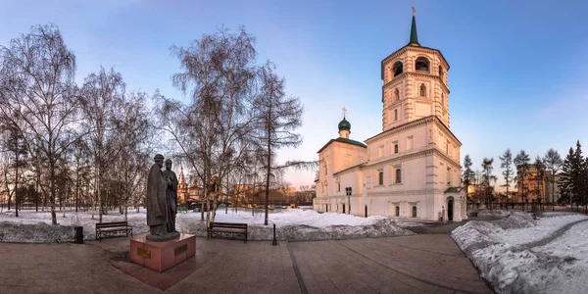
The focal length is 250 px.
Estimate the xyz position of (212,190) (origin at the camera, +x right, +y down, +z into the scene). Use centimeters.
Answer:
(-480, 256, 1471)

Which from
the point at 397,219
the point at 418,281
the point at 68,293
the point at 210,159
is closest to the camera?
the point at 68,293

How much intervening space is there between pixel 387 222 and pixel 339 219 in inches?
330

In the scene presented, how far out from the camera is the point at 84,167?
74.5ft

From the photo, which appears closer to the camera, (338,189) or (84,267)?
(84,267)

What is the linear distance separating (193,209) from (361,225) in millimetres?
40672

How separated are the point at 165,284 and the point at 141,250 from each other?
207cm

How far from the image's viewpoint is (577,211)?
153 ft

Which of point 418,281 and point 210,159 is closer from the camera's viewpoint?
point 418,281

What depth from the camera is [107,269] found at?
7.26 meters

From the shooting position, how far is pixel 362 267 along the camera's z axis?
8.21 m

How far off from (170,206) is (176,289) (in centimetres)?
339

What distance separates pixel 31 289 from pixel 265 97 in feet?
44.2

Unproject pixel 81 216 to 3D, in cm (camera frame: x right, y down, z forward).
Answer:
(-2285, 744, 2698)

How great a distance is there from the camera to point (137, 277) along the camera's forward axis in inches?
261

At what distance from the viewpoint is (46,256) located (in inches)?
329

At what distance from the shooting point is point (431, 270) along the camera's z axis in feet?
25.6

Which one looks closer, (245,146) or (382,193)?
(245,146)

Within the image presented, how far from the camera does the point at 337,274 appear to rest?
7387 millimetres

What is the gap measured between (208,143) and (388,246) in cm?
1123

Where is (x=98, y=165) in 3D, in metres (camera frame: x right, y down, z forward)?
(-15.94, 1.48, 20.44)

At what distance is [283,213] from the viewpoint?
41156 mm

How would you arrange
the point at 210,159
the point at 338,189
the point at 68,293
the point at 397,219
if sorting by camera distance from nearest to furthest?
the point at 68,293 < the point at 210,159 < the point at 397,219 < the point at 338,189
